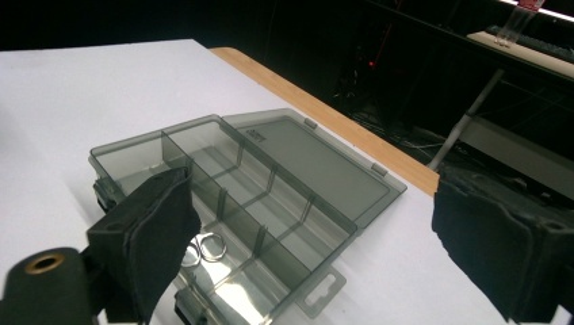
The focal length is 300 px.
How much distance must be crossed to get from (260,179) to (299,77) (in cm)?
149.5

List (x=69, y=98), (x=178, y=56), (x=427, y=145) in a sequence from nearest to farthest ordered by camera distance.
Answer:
(x=69, y=98) → (x=178, y=56) → (x=427, y=145)

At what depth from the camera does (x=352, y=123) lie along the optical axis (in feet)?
1.671

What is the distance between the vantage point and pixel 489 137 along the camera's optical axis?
142.7 centimetres

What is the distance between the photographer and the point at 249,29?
137.1 cm

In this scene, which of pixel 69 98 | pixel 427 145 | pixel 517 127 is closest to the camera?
pixel 69 98

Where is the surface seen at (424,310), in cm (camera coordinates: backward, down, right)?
(-24.8, 12.6, 11.7)

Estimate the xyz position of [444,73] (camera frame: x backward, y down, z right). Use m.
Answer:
(-1.590, -0.481, 0.860)

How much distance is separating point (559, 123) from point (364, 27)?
100.4 centimetres

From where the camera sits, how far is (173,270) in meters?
0.080

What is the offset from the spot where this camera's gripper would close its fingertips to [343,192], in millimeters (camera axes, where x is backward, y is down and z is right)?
(-220, 28, 55)

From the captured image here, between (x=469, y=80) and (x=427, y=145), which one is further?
(x=427, y=145)

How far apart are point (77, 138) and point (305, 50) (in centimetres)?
146.5

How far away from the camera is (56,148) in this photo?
28.8 centimetres

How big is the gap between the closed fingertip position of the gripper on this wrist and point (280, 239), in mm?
166

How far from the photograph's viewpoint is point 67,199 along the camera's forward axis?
24.8 cm

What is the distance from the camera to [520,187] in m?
1.685

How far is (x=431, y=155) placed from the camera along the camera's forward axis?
71.43 inches

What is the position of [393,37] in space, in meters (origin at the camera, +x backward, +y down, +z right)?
(-1.803, -0.770, 0.657)

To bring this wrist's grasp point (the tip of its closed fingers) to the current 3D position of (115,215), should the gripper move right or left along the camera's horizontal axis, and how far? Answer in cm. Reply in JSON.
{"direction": "left", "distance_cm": 4.7}

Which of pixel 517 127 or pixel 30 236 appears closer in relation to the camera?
pixel 30 236

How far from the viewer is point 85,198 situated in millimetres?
253

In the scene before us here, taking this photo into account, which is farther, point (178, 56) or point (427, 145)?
point (427, 145)

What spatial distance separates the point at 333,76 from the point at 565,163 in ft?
3.720

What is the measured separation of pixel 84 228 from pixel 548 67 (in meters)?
1.188

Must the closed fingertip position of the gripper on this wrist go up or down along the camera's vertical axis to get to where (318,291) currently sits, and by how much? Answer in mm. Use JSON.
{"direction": "down", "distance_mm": 84}

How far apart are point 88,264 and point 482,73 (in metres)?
1.822
